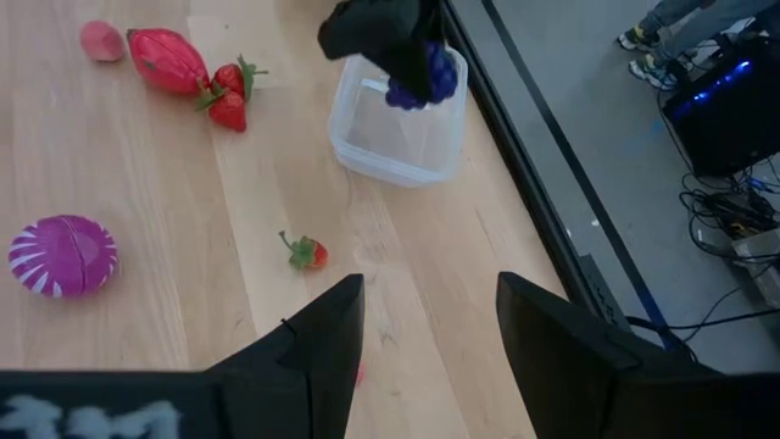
(1) If I want to set a napkin beside the small strawberry seen at (310, 254) on the side away from the magenta-striped ball, which side of the small strawberry seen at (310, 254) is that in the image, left or right?
1: right
2: left
Solution: 1
(2) Which side of the image, right or left, is farther from the small pink fruit seen at (101, 38)?
1: left
2: right
Solution: 2
(3) Going sideways from the right border of the picture to the small strawberry seen at (310, 254), would the path cross the magenta-striped ball's horizontal position?
1: yes
2: no
Solution: 2
(4) Suppose the image is mirrored top-to-bottom; is the magenta-striped ball then positioned higher in it than the small pink fruit seen at (101, 38)?
1: yes
2: no
Solution: 1
